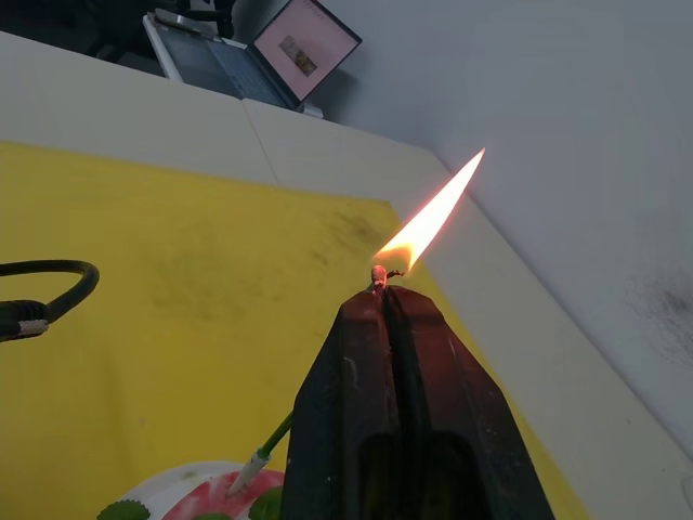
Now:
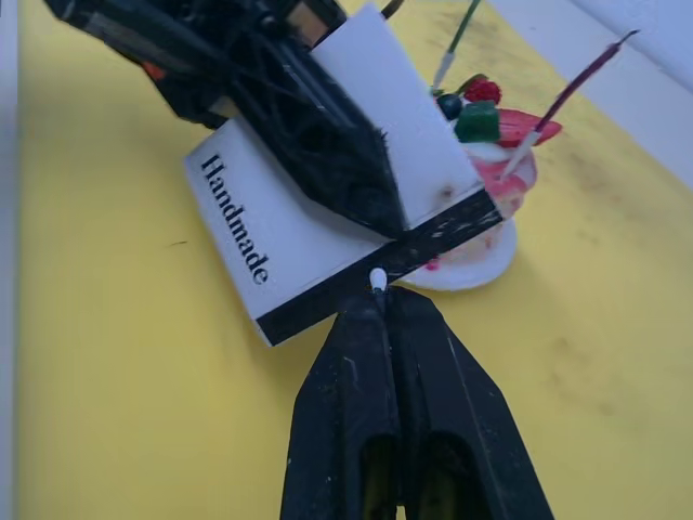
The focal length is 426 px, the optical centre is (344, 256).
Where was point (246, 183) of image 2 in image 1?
out of view
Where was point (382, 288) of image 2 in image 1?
on the gripper
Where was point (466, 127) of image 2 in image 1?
out of view
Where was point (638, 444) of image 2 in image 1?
out of view
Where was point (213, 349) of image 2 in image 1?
out of view
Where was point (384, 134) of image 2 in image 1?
out of view
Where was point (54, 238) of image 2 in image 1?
out of view
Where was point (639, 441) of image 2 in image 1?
out of view
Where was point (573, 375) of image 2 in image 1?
out of view
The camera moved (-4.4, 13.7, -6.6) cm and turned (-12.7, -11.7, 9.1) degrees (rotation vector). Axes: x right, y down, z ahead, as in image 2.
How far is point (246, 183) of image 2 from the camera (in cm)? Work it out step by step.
In image 1: out of view, so can't triangulate
Estimated depth ≈ 15.0 cm
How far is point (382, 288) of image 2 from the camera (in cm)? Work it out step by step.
In image 1: it moves with the camera, so can't triangulate
Estimated depth ≈ 10.4 cm
